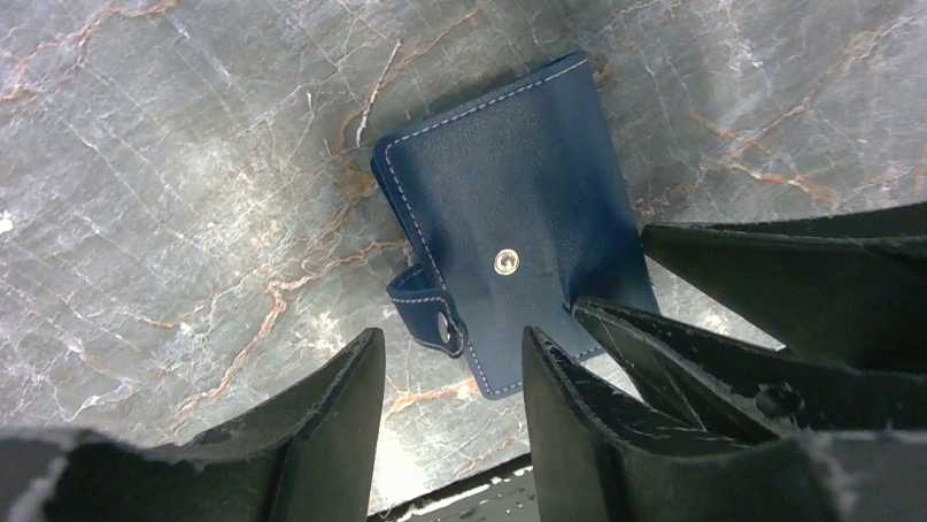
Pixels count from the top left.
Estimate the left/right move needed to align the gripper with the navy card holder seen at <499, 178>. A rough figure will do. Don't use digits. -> Fifteen millimetres right
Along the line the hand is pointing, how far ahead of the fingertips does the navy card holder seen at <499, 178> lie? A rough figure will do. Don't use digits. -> Forty-one millimetres
